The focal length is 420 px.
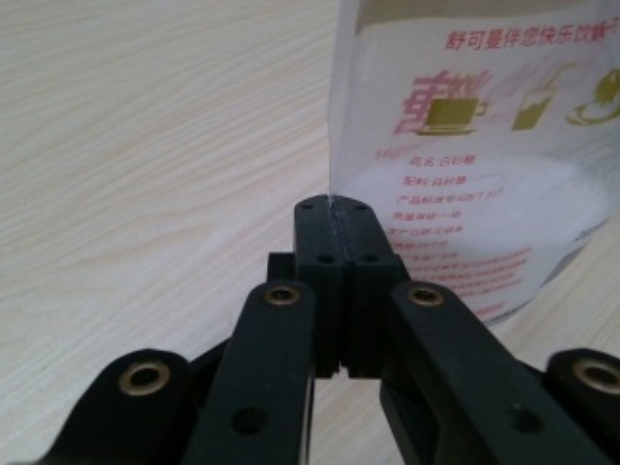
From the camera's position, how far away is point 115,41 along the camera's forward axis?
31.8 cm

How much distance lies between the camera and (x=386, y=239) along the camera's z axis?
88 millimetres

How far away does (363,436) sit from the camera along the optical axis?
0.160 metres

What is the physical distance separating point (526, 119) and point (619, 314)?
0.165 m

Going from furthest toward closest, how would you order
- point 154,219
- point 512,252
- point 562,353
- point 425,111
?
point 154,219 → point 512,252 → point 425,111 → point 562,353

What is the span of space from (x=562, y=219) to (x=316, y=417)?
0.363 ft

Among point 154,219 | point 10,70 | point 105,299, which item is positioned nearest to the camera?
point 105,299

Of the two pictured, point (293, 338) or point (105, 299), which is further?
point (105, 299)

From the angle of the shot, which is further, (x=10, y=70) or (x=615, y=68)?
(x=10, y=70)

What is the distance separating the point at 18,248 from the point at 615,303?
290 millimetres

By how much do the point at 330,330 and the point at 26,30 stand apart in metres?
0.369

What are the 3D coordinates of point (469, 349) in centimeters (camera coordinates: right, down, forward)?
(2.4, 1.7, 6.2)

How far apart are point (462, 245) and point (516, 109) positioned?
0.040m

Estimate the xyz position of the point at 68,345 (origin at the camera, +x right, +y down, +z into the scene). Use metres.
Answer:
(-0.100, 0.047, 0.172)

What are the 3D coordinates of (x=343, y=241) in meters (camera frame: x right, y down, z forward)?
(0.007, 0.002, 0.090)

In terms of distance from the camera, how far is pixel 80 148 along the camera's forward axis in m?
0.244

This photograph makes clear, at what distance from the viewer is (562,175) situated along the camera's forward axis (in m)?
0.106

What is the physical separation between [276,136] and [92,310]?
145 mm

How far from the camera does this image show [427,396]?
0.062 metres

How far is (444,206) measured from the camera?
0.342 ft

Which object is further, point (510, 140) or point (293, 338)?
point (510, 140)

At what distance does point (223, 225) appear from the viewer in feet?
0.711

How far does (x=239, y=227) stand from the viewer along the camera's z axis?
0.217 meters
